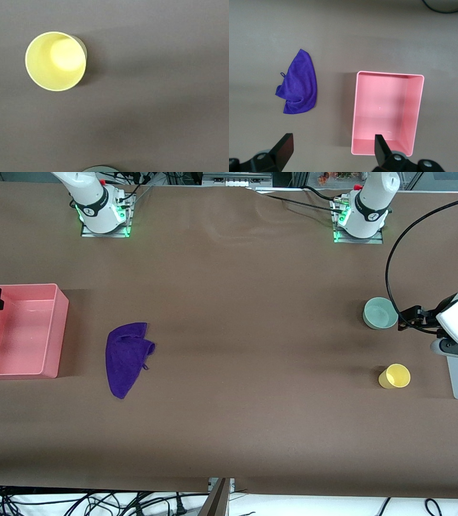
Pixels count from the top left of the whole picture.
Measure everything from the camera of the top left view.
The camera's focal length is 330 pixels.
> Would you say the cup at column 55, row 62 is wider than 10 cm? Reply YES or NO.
NO
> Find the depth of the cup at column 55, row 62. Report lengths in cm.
47.9 cm
